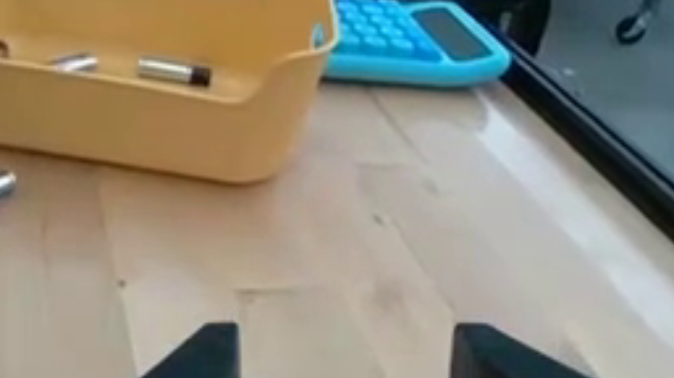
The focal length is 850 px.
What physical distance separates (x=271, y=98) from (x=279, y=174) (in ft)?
0.204

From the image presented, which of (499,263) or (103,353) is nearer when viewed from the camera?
(103,353)

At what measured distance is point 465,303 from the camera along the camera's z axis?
381 millimetres

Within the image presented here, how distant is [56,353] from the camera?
0.966ft

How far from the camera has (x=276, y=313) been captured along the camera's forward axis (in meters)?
0.342

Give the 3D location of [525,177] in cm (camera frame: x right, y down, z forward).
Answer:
(10.8, -0.7, 49.8)

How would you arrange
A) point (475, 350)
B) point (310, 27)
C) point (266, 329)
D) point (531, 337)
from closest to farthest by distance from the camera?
1. point (475, 350)
2. point (266, 329)
3. point (531, 337)
4. point (310, 27)

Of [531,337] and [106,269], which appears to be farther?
[531,337]

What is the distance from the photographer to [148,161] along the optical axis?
0.398 meters

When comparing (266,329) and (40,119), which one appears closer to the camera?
(266,329)

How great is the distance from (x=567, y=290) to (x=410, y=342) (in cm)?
10.0

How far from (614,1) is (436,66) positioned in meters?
4.020

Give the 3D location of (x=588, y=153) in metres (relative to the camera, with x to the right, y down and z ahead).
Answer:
(0.155, -0.022, 0.538)

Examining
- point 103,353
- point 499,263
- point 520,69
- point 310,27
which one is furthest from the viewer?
point 520,69

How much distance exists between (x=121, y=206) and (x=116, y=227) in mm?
17

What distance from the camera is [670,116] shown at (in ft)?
10.297

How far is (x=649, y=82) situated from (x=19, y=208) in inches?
131.61

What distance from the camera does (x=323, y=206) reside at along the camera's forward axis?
0.423 meters

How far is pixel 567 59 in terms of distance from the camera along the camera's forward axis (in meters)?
3.432

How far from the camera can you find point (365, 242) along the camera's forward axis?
40.3 cm

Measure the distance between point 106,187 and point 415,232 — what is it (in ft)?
0.496

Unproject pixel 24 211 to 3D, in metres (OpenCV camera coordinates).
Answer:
(-0.137, 0.010, 0.360)

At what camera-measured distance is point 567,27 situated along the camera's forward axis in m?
3.765
